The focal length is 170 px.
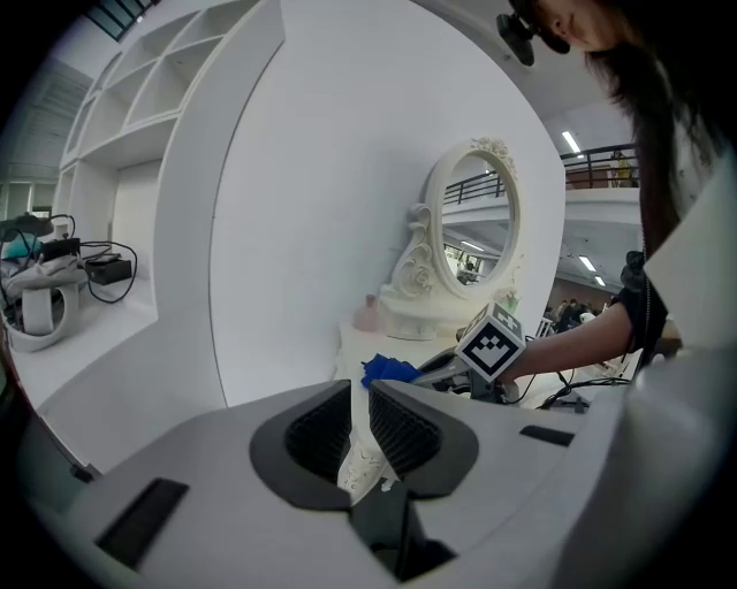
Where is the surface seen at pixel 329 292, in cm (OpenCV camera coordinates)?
(-12.4, -0.5, 60.0)

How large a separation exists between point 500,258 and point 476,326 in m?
0.754

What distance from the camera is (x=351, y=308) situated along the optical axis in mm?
630

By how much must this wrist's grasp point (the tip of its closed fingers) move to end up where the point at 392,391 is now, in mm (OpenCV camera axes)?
(7, 2, -19)

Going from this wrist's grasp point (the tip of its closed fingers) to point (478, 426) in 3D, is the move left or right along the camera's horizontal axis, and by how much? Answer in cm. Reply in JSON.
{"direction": "right", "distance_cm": 3.7}

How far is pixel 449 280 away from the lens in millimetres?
613

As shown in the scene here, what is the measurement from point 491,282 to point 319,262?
730 millimetres

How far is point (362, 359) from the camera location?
1.239 ft

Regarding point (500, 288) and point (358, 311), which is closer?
point (358, 311)

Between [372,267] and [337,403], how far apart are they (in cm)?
54.2

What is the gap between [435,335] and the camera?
55.0cm

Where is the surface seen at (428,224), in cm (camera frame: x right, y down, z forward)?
(21.4, -23.4, 54.1)

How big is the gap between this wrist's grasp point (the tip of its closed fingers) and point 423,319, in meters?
0.415

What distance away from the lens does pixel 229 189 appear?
438mm

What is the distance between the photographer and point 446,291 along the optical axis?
0.636 metres

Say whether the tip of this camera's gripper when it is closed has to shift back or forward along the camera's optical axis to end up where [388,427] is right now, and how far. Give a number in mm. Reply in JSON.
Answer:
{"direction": "back", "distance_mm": 25}

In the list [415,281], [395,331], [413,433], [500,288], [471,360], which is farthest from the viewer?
[500,288]

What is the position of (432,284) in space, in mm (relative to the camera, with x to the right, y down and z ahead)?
(247, -35, 614)

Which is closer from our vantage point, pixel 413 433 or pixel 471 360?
pixel 413 433

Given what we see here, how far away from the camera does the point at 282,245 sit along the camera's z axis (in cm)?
53.0

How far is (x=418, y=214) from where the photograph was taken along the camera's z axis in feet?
1.742

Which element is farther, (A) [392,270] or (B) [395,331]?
(A) [392,270]

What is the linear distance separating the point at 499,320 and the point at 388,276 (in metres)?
0.462

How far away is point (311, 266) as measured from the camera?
22.26 inches

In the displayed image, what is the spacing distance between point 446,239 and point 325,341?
60.6 cm

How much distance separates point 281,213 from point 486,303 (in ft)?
2.970

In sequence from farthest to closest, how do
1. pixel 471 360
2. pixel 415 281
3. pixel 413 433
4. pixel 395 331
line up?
pixel 415 281, pixel 395 331, pixel 471 360, pixel 413 433
